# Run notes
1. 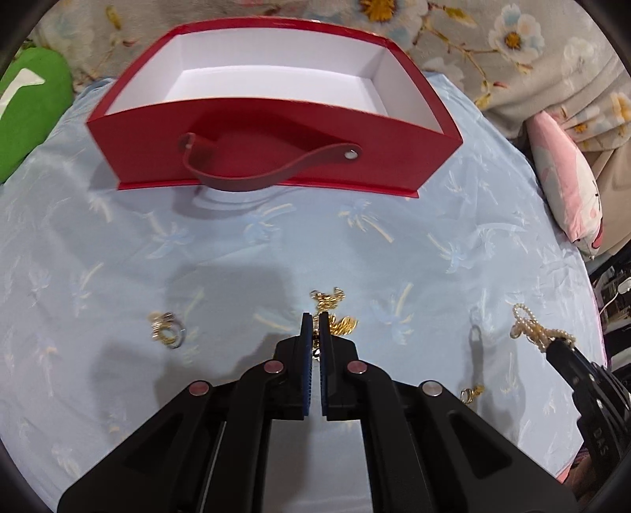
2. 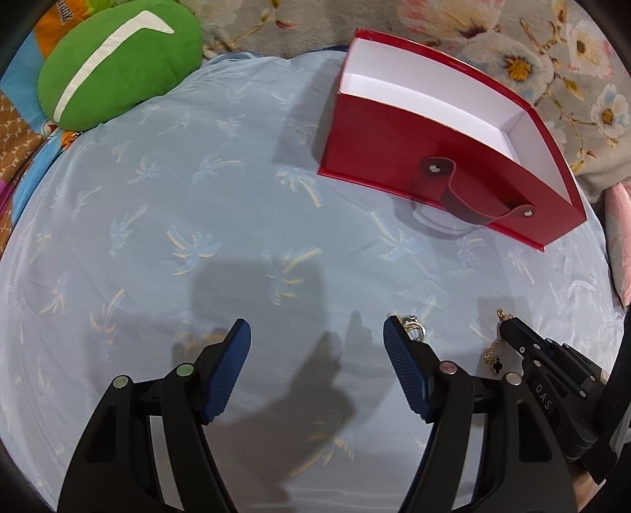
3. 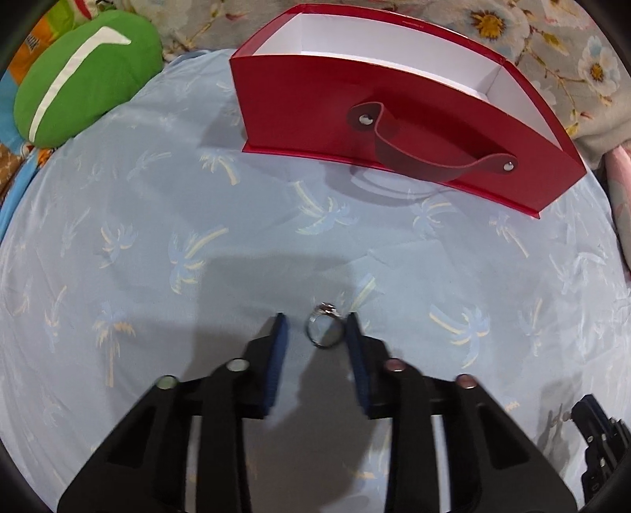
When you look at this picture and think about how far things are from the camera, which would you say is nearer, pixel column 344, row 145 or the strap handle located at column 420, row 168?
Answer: strap handle located at column 420, row 168
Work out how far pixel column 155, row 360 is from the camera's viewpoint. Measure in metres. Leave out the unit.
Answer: 0.111
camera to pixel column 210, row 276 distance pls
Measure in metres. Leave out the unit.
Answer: 0.140
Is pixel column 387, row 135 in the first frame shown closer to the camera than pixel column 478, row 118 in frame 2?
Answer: Yes.
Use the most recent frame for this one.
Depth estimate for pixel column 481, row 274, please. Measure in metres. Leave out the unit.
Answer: 0.151
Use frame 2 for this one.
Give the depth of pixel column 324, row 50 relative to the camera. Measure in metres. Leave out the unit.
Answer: 0.329
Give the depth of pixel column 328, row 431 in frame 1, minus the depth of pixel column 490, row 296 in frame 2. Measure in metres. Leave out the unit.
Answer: -0.054
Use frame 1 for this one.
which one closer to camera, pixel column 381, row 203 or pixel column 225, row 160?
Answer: pixel column 225, row 160
